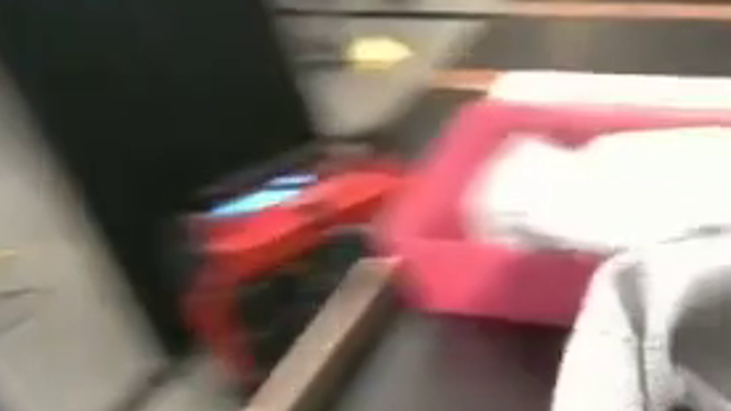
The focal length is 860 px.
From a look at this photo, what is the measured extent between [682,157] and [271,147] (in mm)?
1431

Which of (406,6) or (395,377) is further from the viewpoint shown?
(406,6)

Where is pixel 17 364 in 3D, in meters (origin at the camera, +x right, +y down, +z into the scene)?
(-0.786, 0.374, 2.172)

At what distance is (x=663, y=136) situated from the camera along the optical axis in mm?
548

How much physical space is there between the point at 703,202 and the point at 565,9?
271.5 centimetres

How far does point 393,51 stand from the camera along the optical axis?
3.123 metres

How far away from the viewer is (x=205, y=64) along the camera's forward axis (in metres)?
1.786

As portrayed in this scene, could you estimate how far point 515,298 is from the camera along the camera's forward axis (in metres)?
0.545

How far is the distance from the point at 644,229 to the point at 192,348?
1.543 m

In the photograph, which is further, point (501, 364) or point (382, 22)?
point (382, 22)

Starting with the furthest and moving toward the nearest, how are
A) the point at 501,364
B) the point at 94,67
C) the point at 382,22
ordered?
the point at 382,22 > the point at 94,67 > the point at 501,364

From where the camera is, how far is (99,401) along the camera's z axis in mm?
1973

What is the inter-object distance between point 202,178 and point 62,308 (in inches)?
28.13

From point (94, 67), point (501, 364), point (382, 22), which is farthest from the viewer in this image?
point (382, 22)

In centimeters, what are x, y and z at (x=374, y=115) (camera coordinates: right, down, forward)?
(4.0, -27.7, 276.0)

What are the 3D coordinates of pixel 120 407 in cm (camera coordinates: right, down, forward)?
(-50.6, 43.0, 193.6)

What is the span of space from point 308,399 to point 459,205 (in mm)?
181

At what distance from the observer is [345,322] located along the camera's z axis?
58.1 centimetres

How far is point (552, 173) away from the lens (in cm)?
53.5

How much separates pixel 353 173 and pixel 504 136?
1.012 metres

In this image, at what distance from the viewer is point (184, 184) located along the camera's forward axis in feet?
5.910

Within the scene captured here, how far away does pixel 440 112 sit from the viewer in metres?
2.673
